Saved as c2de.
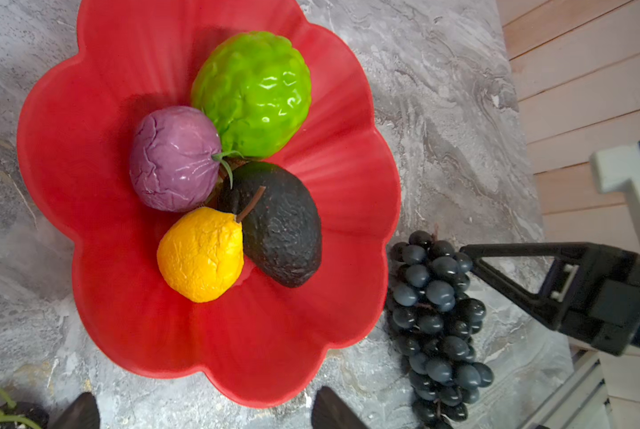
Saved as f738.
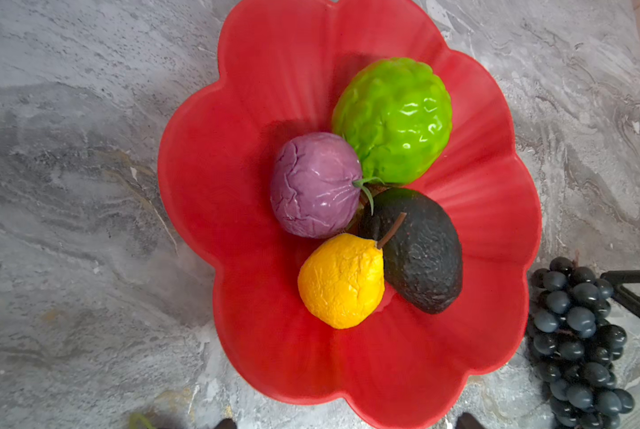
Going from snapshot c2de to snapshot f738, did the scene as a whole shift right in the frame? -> yes
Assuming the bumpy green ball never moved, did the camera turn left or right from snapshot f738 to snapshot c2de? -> right
